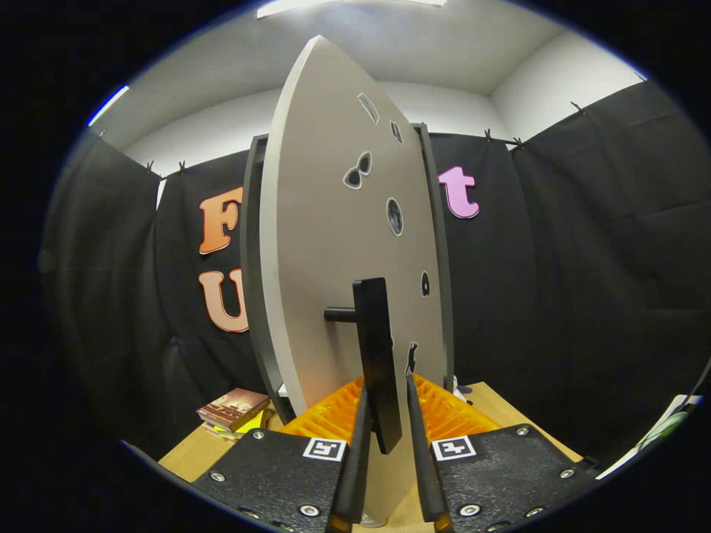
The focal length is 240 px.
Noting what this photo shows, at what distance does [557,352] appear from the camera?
2.875 feet

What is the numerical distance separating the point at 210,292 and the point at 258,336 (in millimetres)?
687

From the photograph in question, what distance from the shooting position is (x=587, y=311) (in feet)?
2.393

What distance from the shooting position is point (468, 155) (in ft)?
3.508

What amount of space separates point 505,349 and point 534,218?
2.691 feet

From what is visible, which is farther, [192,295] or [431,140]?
[431,140]

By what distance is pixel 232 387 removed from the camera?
89.3 cm

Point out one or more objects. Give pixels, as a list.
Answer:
- grey cabinet door (326, 244)

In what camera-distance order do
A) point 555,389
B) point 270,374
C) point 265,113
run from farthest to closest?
point 265,113, point 555,389, point 270,374

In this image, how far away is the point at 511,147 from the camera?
1099 mm

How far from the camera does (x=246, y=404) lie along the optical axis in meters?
0.655

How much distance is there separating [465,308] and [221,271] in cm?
109.1

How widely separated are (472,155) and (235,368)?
1.662 meters

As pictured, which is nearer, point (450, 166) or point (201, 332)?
point (201, 332)

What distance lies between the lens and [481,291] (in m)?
1.021

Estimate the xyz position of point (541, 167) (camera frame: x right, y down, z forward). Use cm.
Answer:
(97.5, -64.7, 92.9)

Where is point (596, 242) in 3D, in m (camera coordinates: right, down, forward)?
(1.056, -0.145, 0.672)

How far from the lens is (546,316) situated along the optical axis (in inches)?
37.89
